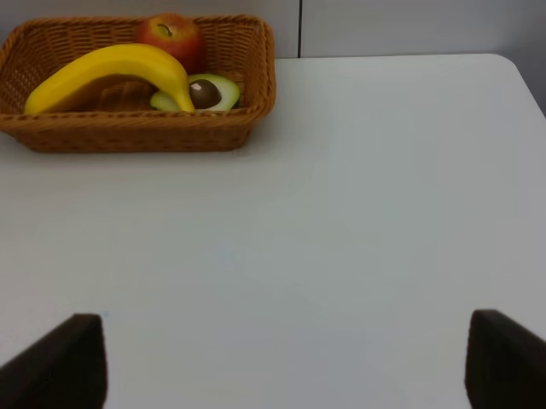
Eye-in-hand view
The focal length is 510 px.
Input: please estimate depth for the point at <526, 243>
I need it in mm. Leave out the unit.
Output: 435
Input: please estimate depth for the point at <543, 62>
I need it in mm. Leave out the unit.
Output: 642
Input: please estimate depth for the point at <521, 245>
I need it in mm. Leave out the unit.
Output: 433
